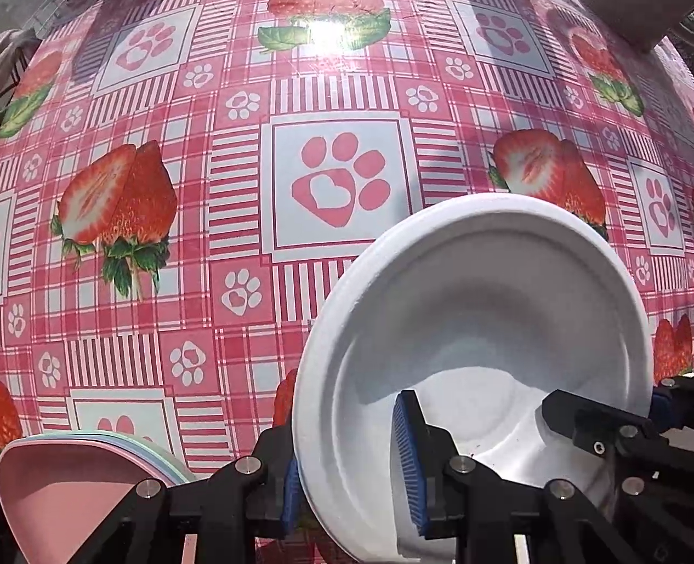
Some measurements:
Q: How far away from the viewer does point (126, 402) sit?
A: About 13 cm.
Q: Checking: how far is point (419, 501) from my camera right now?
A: About 7 cm.
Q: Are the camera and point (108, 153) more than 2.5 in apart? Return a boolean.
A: True
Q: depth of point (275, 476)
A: About 7 cm.
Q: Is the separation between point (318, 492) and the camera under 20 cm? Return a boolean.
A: True
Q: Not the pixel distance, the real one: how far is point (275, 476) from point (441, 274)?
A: About 9 cm.
